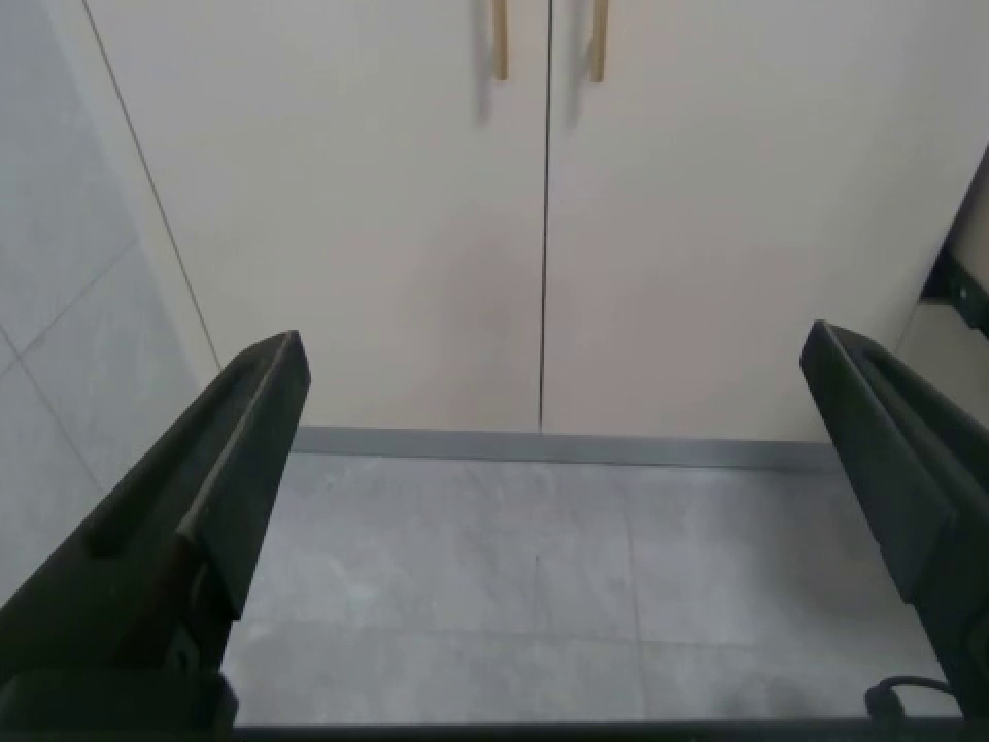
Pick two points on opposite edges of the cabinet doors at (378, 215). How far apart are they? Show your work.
Actual size: about 38.5 cm
Edge pixels: (165, 215), (542, 215)
Size in the image = 542 - 165 = 377 px
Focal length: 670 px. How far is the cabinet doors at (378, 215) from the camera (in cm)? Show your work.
Distance from the camera = focal length * actual size / size in the image = 670 * 38.5 / 377 = 68.4 cm
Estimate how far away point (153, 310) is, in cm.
72.4
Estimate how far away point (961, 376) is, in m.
0.789
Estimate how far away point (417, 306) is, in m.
0.744
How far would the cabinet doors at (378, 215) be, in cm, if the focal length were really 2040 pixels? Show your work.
Distance from the camera = focal length * actual size / size in the image = 2040 * 38.5 / 377 = 208.3 cm
